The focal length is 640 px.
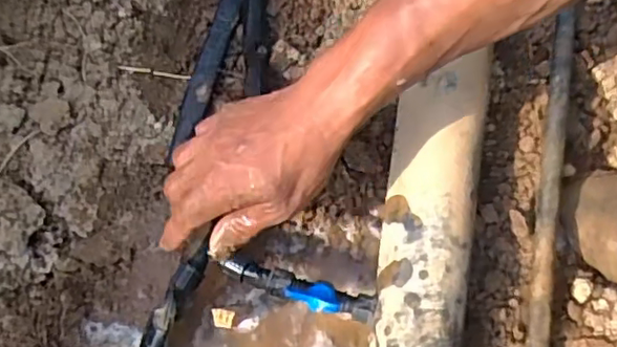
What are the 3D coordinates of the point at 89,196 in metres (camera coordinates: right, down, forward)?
(-0.196, 0.020, 0.580)

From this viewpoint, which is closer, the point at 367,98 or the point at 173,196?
the point at 367,98

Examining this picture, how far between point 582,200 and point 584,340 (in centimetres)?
12.1

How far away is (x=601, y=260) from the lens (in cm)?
55.7

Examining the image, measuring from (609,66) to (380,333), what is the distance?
344 millimetres

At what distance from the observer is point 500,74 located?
603 mm

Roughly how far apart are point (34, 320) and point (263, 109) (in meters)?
0.279

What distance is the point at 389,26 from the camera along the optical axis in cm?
39.8

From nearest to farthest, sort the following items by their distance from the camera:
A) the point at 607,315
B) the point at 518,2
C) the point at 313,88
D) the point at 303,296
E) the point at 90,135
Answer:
the point at 518,2 < the point at 313,88 < the point at 303,296 < the point at 607,315 < the point at 90,135

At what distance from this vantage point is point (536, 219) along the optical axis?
54.0cm

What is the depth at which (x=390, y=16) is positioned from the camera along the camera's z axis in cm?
39.9

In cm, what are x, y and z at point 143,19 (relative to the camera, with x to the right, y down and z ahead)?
(-16.0, -15.0, 61.9)

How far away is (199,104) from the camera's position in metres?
0.590

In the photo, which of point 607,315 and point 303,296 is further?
point 607,315

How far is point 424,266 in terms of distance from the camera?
484 mm

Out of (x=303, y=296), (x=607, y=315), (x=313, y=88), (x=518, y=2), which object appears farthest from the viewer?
(x=607, y=315)

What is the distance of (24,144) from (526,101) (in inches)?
18.28

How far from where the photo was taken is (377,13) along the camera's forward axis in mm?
406

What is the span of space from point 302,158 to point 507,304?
23.4 centimetres

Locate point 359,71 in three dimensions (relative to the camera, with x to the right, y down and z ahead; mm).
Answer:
(33, -66, 407)

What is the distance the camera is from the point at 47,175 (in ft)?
1.913

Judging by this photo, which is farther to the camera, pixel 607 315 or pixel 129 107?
pixel 129 107

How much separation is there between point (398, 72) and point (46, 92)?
0.358 metres
